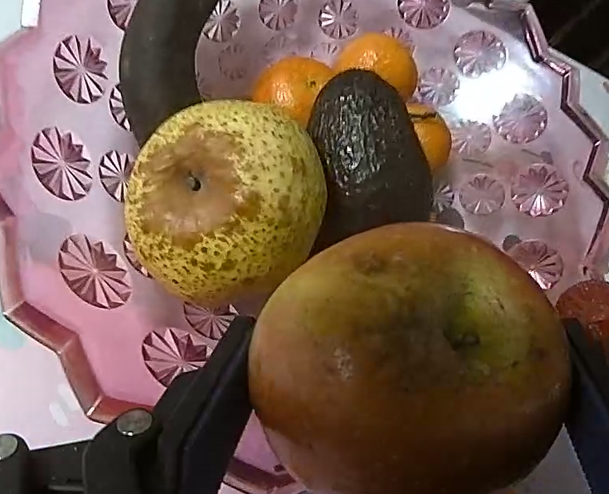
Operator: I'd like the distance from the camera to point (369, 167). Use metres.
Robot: It's roughly 0.180 metres from the lens.
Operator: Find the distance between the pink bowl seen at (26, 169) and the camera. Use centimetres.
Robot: 14.7 centimetres or so.
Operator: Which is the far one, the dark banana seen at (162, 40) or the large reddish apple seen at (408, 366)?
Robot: The dark banana is farther.
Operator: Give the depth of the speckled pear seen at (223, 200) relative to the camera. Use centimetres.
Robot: Somewhere near 14.3 centimetres.
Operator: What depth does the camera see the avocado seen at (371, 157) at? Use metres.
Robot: About 0.180 metres from the camera.
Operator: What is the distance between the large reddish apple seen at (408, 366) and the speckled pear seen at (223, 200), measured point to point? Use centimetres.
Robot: About 8.2 centimetres apart.
